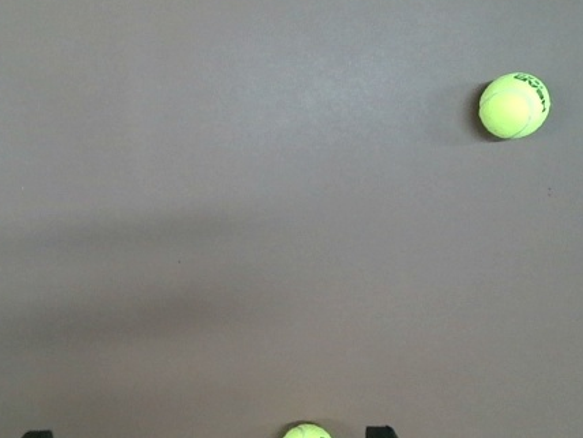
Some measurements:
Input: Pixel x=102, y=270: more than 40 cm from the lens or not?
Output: Yes
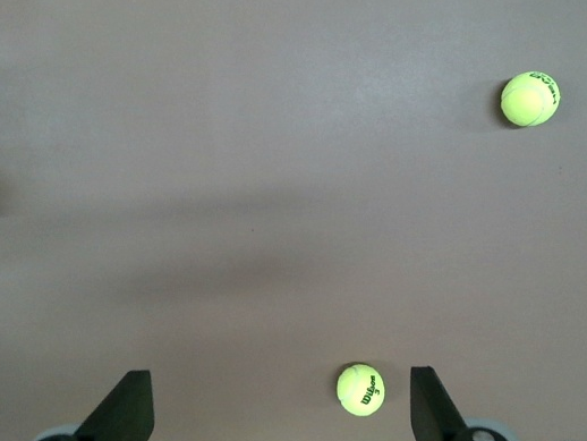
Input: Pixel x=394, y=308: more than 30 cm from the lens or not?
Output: Yes
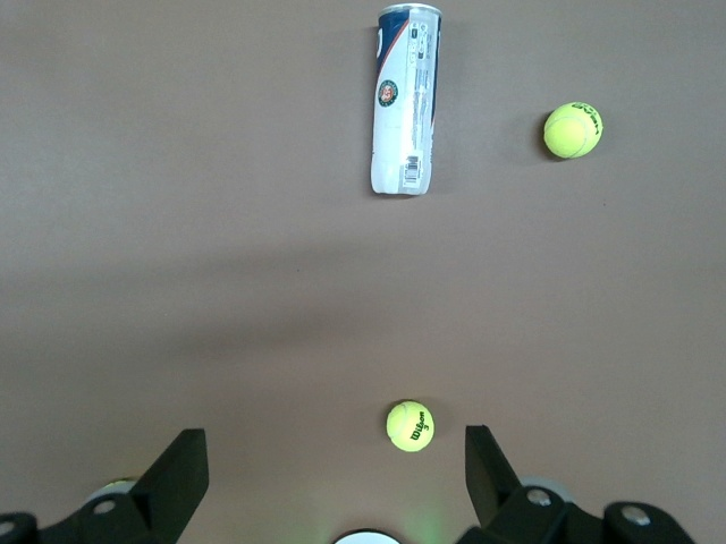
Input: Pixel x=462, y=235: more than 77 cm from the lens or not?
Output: No
